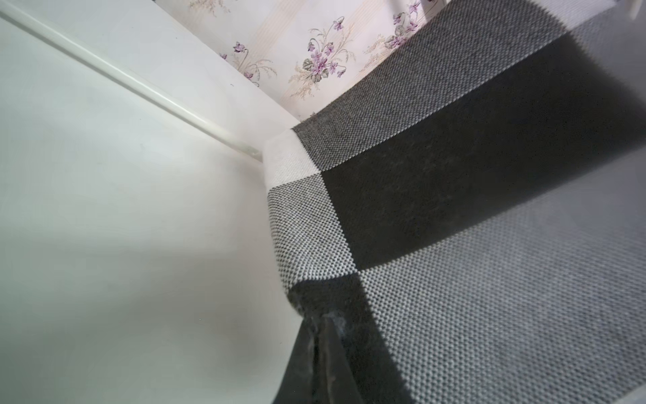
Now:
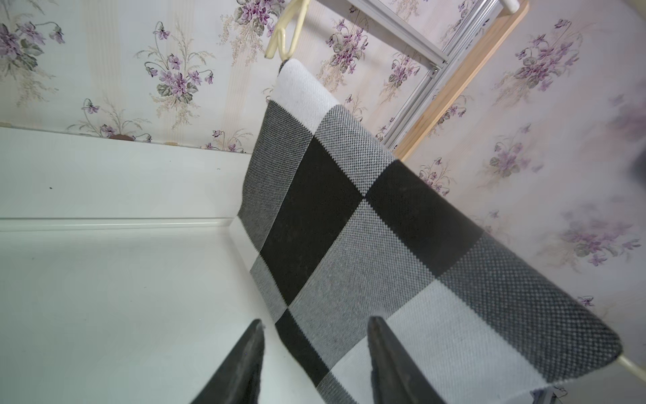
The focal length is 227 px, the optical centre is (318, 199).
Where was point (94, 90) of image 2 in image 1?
out of view
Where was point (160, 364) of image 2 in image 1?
[94, 297]
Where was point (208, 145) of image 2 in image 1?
[221, 57]
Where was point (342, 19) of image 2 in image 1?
[418, 2]
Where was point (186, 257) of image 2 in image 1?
[174, 157]
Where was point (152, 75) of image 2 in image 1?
out of view
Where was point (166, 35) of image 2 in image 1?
out of view
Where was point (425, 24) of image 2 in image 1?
hidden
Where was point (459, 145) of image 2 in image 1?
hidden
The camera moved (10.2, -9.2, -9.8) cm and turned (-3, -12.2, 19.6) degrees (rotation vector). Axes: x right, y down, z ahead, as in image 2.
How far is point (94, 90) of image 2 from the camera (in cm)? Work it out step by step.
In image 1: out of view, so can't triangulate
Estimated depth: about 39.8 cm
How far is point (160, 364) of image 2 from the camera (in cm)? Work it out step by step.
In image 1: (94, 297)
Lens distortion: small, but non-square pixels can throw off triangulation
Estimated depth: about 25.3 cm
